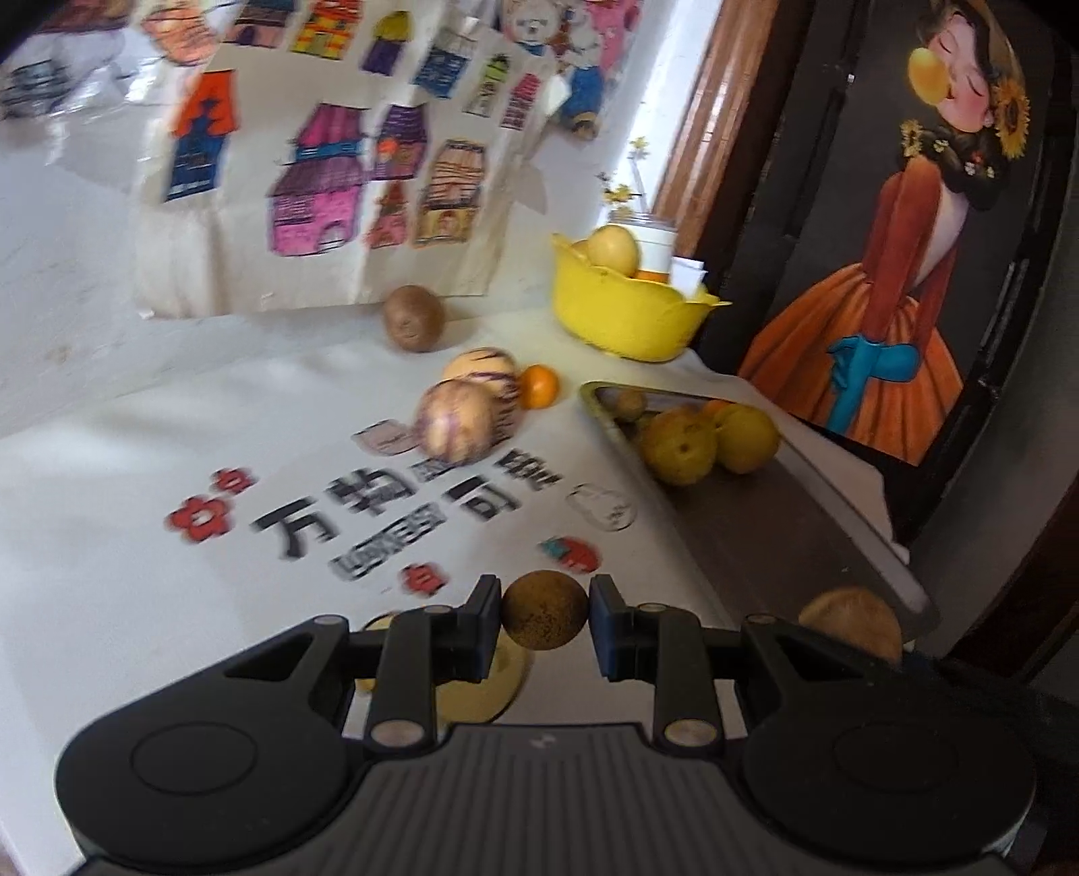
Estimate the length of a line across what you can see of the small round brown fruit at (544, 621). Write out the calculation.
True size ≈ 2.3 cm
Edges: (544, 570), (544, 651)
Size in pixels = 651 - 570 = 81 px
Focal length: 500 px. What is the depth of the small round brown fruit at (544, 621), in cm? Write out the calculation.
Distance = focal length × true size / size in pixels = 500 × 2.3 / 81 = 14.2 cm
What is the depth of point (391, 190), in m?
0.328
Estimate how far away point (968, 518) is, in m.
1.034
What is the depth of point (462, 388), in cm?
26.7
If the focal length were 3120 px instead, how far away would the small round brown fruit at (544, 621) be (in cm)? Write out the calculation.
Distance = focal length × true size / size in pixels = 3120 × 2.3 / 81 = 88.6 cm
